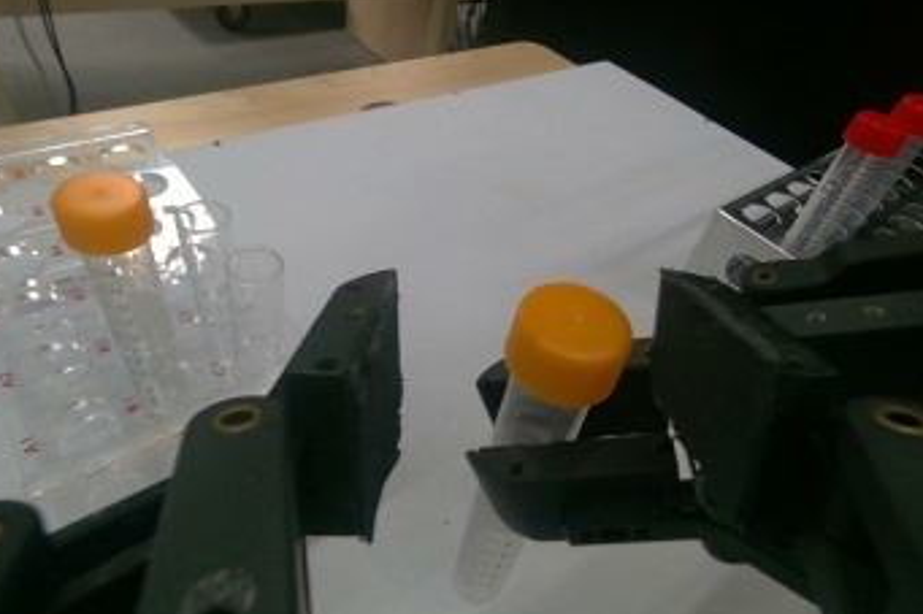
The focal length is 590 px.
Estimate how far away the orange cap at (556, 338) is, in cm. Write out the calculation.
Physical size ≈ 1.8 cm
Edge pixels: (515, 321), (621, 367)
Apparent size = √((621 - 515)² + (367 - 321)²) = 116 px
Depth = focal length · physical size / apparent size = 590 · 1.8 / 116 = 9.2 cm
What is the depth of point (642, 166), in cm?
45.2
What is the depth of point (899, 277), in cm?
12.3
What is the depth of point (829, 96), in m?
0.907
